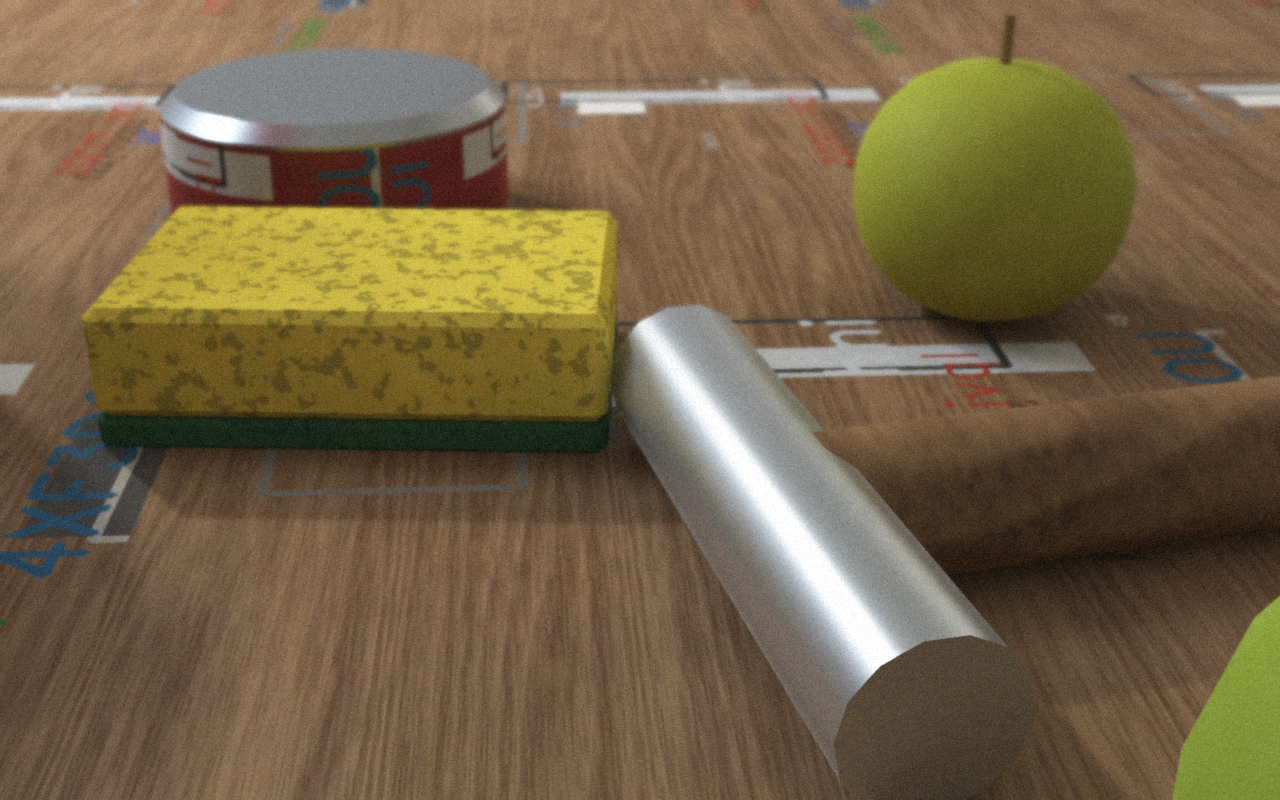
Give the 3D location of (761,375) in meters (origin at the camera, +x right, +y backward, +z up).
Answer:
(0.020, -0.260, 0.004)

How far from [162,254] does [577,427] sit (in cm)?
8.9

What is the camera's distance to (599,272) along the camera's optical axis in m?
0.299

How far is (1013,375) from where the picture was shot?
12.75 inches

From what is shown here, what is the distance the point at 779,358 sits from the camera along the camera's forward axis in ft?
1.086

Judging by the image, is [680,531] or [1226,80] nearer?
[680,531]

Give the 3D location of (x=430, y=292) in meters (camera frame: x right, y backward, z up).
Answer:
(-0.038, -0.289, 0.020)

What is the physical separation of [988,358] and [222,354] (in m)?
0.155

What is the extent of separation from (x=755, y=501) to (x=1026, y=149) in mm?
125

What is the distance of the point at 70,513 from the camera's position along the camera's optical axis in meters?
0.270

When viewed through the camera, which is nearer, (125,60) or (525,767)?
(525,767)

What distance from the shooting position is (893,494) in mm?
235

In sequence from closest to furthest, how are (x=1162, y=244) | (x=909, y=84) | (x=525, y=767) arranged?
(x=525, y=767), (x=909, y=84), (x=1162, y=244)

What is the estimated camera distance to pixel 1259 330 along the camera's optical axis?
0.346 meters

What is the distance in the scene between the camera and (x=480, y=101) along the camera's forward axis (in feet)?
1.266

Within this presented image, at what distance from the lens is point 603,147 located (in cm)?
47.1

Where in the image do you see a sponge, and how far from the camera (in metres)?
(361, 331), 0.281 metres

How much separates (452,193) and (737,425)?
15.6 centimetres
